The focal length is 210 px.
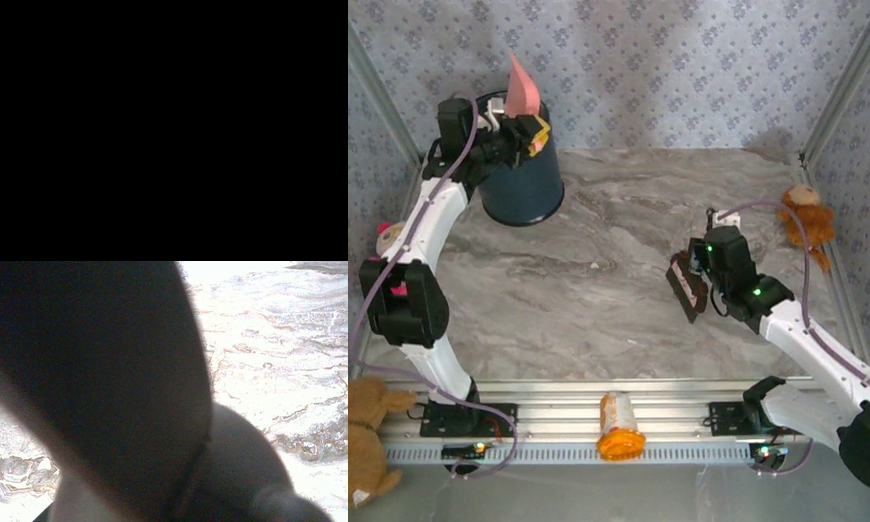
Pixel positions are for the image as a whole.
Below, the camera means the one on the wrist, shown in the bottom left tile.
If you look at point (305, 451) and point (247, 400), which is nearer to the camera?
point (305, 451)

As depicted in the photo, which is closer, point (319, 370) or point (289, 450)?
point (289, 450)

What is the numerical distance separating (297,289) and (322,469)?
347mm

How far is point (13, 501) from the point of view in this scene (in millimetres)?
294

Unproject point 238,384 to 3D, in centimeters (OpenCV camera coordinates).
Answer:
(9.9, -1.1, 32.9)

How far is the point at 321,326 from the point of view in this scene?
36.0 centimetres

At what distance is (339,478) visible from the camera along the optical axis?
24.2 centimetres

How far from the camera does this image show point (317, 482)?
9.58 inches

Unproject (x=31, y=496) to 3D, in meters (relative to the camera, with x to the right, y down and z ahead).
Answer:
(-0.199, 0.146, 0.293)

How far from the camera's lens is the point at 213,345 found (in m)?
0.379

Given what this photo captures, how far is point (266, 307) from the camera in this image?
407 mm

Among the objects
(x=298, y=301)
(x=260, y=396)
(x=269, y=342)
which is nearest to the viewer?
(x=260, y=396)

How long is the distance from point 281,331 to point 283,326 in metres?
0.013

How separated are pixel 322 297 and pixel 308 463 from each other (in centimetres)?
32.0

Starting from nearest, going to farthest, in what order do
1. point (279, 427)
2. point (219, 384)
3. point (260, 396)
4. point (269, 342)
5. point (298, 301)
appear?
point (279, 427) → point (260, 396) → point (219, 384) → point (269, 342) → point (298, 301)

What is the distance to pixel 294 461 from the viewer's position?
0.850ft

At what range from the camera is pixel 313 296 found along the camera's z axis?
1.315 feet

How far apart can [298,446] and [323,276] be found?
1.211ft

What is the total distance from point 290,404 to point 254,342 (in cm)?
12.6

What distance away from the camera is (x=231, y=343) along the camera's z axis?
0.375 meters

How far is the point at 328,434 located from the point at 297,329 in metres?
0.190

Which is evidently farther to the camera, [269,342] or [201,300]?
[201,300]

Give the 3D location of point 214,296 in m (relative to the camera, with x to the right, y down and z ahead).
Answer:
(0.085, -0.203, 0.451)
